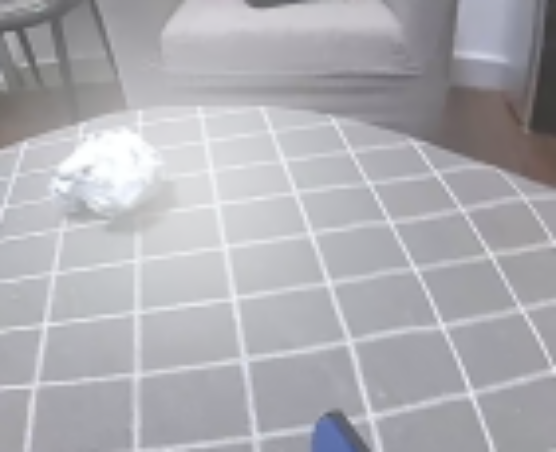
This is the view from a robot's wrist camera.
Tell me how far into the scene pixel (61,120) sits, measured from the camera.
Estimated at 148.1cm.
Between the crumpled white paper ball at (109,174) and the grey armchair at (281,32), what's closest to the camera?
Closer: the crumpled white paper ball
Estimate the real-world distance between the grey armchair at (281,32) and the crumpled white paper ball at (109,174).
80.1cm or so.
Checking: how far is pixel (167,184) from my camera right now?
27.7cm or so.
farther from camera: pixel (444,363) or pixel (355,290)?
Pixel (355,290), I'd say.
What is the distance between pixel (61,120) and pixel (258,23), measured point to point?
Looks like 81.9cm.
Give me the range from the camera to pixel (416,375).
Close to 18.3cm.
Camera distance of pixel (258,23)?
Roughly 96.7cm from the viewpoint.
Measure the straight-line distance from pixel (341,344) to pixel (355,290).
~2.9cm
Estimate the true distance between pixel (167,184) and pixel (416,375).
It's about 16.6cm.
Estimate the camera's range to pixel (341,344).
Around 19.4cm.
